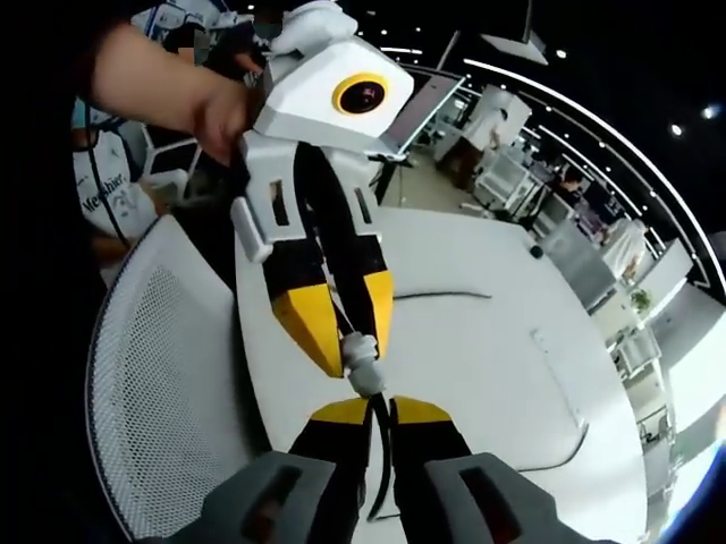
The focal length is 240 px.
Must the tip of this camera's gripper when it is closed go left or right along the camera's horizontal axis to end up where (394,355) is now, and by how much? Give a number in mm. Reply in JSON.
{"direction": "right", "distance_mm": 26}

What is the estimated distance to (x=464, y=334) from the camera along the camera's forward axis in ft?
1.329

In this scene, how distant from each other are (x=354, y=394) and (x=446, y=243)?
0.449 meters

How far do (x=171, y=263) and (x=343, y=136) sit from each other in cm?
20.9

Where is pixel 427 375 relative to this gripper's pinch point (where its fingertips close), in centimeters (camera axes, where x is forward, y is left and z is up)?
(20.2, -7.5, -7.7)

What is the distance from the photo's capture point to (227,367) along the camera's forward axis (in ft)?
0.791

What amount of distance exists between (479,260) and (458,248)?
0.222 feet

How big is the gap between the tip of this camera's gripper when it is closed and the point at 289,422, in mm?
171

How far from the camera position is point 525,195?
2873 millimetres

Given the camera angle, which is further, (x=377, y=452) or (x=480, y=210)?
(x=480, y=210)

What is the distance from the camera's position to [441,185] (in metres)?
3.006

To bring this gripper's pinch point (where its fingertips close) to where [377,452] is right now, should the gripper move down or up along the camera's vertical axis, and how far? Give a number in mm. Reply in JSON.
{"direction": "down", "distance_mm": 142}

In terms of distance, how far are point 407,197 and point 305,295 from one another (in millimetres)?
2438

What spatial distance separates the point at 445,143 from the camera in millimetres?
3434

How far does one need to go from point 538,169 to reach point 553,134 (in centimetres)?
217.2

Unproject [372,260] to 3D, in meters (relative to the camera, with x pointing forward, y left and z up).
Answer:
(0.131, 0.000, 0.012)

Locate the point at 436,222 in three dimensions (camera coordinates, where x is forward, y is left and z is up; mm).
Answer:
(644, -177, 165)

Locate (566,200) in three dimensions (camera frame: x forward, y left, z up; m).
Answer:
(1.739, -1.956, 0.824)

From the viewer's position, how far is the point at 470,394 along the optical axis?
1.071 ft

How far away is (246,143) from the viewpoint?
8.7 centimetres

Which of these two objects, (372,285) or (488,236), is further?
(488,236)

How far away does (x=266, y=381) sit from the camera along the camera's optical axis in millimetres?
247

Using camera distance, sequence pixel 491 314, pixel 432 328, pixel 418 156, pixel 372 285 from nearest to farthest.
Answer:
pixel 372 285
pixel 432 328
pixel 491 314
pixel 418 156

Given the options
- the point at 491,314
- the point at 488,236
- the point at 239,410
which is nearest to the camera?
the point at 239,410

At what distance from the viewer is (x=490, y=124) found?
8.176 feet

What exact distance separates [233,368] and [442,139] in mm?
4324

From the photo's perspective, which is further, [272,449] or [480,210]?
[480,210]
